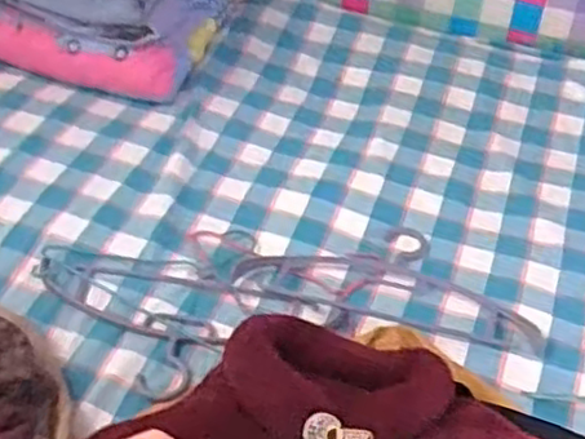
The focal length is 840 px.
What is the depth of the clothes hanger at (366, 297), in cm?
111.1
